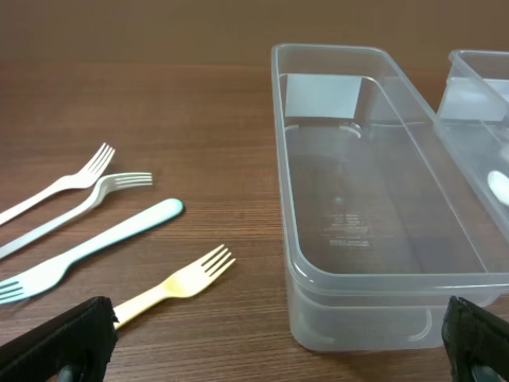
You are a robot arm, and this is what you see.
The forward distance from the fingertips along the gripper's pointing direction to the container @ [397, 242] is 18.7 cm.
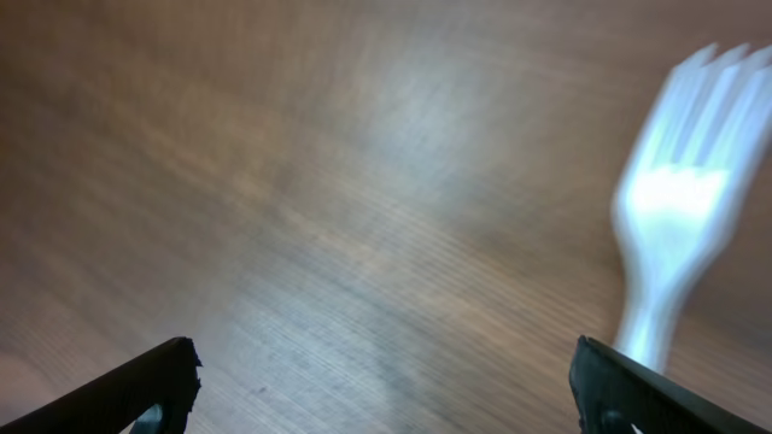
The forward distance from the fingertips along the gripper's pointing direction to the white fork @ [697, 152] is 4.6 cm.
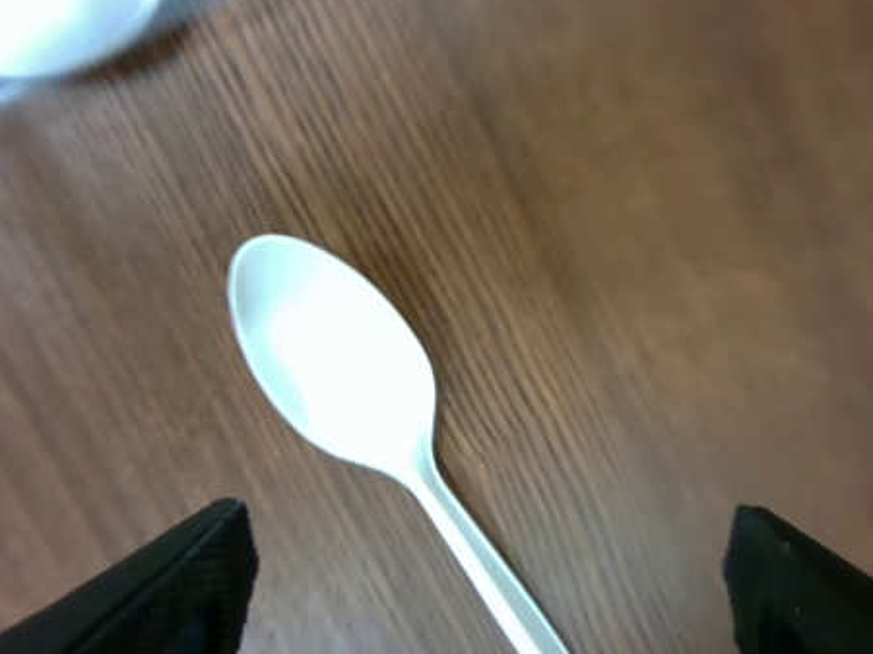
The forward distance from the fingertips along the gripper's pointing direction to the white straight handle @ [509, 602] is 4.5 cm.
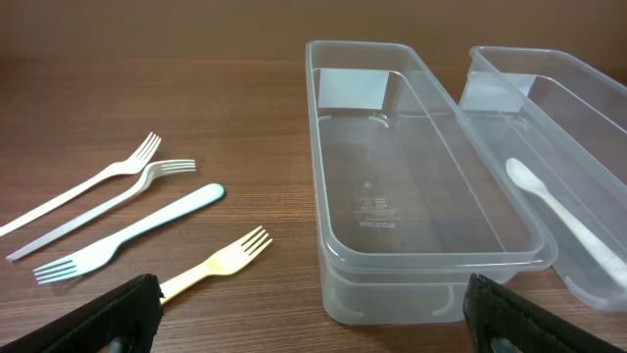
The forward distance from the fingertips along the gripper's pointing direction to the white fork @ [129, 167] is 23.7 cm.
